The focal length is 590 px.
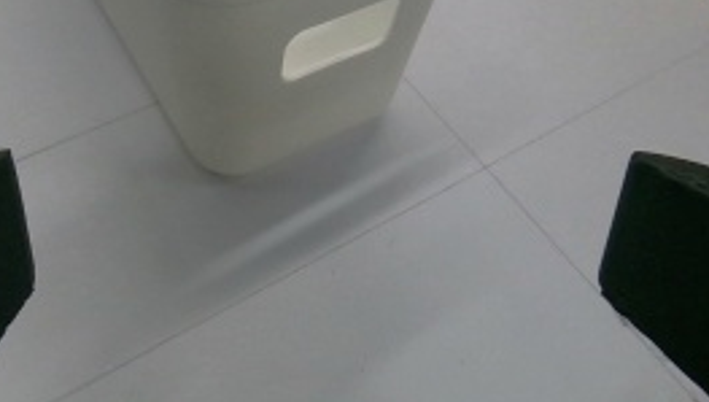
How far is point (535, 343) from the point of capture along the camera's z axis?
0.674ft

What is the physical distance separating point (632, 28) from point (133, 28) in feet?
0.75

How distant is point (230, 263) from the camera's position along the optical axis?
202 mm

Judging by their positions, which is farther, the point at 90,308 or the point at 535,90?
the point at 535,90

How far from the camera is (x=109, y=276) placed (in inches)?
7.56

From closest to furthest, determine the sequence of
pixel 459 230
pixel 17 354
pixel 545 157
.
pixel 17 354 → pixel 459 230 → pixel 545 157

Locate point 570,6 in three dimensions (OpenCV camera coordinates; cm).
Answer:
(10.2, -9.3, 29.8)

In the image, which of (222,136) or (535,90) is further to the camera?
(535,90)

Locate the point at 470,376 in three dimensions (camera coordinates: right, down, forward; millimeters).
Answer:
(37, 57, 195)

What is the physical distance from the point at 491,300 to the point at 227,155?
10.6 cm

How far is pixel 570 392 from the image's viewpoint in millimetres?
198

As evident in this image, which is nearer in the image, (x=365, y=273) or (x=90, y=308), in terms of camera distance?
(x=90, y=308)

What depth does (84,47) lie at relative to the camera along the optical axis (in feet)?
0.80

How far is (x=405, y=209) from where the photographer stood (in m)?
0.23

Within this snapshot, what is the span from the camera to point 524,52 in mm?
278

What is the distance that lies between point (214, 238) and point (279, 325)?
4.0 centimetres

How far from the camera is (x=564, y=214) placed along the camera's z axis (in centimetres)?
23.5

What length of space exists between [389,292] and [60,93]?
155 mm

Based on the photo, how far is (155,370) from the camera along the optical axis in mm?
179

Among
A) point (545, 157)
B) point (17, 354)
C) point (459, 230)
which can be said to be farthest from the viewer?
point (545, 157)

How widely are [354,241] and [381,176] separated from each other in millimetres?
31

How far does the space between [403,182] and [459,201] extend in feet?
0.07

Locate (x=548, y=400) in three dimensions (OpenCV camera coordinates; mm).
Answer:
(62, 65, 196)
